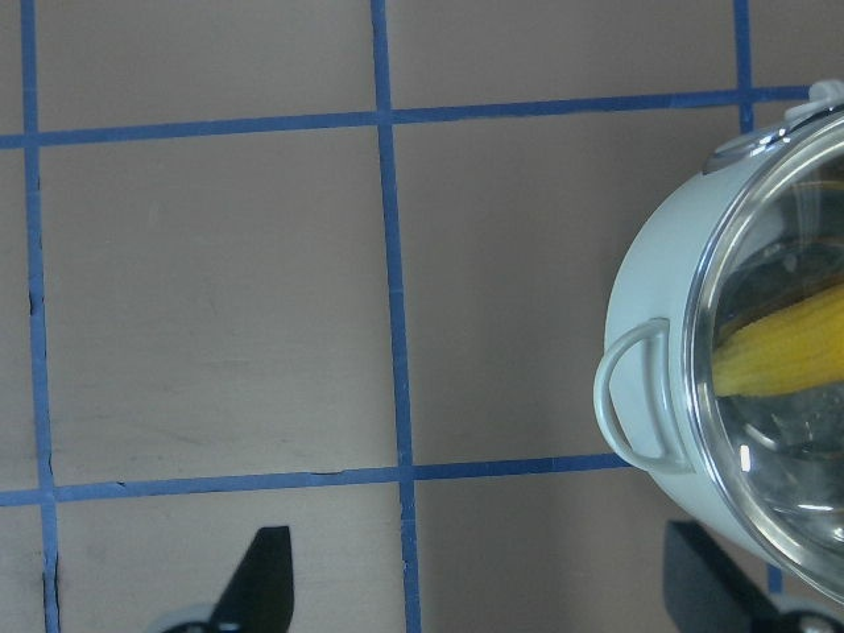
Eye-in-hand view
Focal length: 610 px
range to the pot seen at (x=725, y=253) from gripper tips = 186 millimetres.
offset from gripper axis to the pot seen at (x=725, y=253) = Right 121 millimetres; up 74 millimetres.
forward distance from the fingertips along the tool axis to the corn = 161 millimetres.
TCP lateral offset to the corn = Right 178 millimetres.
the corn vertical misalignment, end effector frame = Up 23 millimetres.
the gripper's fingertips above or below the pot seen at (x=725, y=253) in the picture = Below.
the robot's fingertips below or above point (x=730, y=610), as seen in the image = Above.
